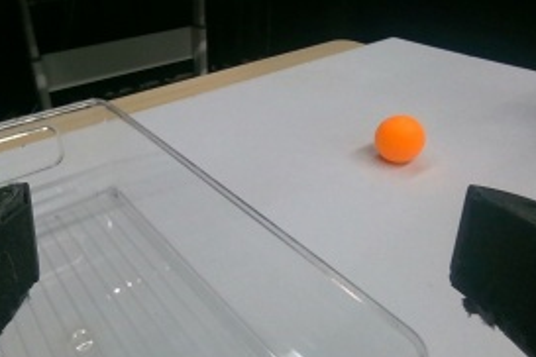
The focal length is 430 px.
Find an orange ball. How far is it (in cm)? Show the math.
Location: (401, 134)
Endpoints: (400, 116), (400, 163)
Size in pixels = 163 - 116 = 47 px
Physical size: about 4.0 cm
Depth = focal length * physical size / size in pixels = 430 * 4.0 / 47 = 36.6 cm
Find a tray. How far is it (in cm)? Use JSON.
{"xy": [187, 310], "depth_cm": 24.5}
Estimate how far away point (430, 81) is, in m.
0.54
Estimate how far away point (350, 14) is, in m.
0.97
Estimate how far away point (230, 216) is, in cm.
20.9
